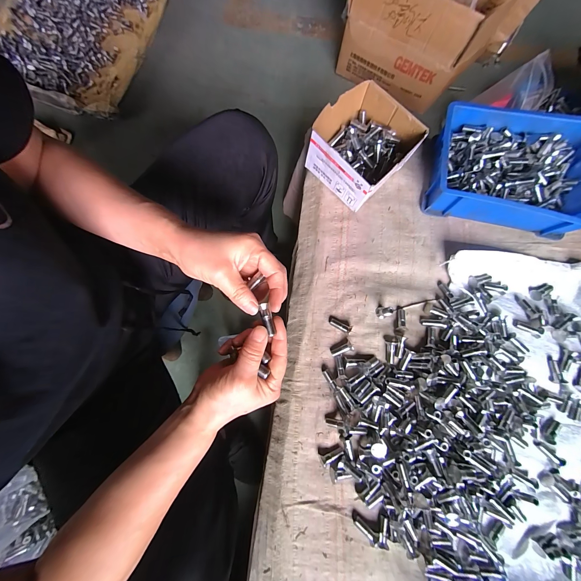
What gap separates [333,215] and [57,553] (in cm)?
50.5

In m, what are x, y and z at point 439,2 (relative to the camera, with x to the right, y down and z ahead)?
(0.385, -0.745, 0.664)

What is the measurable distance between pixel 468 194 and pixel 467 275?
0.14m

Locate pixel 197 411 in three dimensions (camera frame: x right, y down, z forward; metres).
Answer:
(-0.087, 0.114, 0.242)

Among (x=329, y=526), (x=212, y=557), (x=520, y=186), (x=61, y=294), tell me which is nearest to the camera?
(x=61, y=294)

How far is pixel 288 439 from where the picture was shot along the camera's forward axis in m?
0.38

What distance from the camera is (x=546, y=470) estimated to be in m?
0.39

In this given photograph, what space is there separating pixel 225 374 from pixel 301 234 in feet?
0.95

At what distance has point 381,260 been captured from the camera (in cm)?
44.6

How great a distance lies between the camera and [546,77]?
2.274 ft

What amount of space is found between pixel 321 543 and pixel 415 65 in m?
1.16

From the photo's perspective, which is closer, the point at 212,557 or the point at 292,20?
the point at 212,557

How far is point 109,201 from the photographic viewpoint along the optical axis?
0.25 meters

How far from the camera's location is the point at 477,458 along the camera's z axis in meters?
0.37

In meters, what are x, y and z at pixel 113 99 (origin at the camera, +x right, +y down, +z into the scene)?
(-0.569, -0.614, 0.828)

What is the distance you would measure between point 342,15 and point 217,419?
138.5 centimetres

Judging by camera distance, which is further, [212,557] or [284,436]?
[284,436]

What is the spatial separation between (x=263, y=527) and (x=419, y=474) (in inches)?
9.34

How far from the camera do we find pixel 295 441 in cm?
38.0

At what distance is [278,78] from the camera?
0.92 meters

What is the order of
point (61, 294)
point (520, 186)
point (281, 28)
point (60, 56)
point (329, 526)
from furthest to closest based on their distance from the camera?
point (281, 28), point (60, 56), point (520, 186), point (329, 526), point (61, 294)

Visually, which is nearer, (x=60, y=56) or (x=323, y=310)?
(x=323, y=310)

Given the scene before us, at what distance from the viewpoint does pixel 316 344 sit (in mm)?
409
